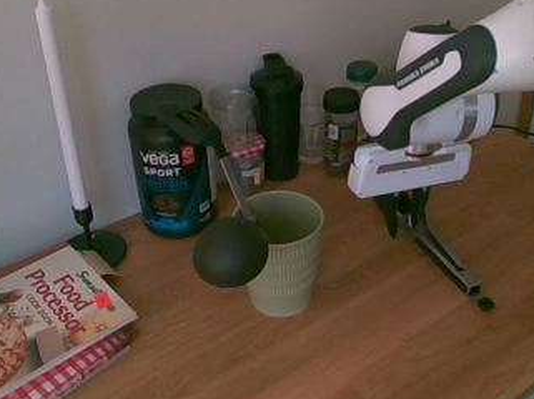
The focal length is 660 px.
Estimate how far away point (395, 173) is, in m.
0.979
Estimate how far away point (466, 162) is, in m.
1.019
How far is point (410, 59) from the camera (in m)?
0.895
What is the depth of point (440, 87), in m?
0.705
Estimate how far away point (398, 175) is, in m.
0.983
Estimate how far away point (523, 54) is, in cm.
63.1
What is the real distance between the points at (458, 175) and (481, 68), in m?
0.400
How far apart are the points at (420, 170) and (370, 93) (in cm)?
22.1
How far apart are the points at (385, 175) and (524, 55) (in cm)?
37.6
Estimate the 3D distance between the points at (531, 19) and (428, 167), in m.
0.411
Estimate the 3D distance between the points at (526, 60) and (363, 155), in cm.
35.9
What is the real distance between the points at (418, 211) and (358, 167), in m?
0.152
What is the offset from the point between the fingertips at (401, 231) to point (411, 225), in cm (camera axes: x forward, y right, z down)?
0.1, 1.6, -1.1
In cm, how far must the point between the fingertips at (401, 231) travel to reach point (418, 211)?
4.8
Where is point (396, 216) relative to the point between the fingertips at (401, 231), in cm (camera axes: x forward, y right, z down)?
-3.6, -1.4, -2.8
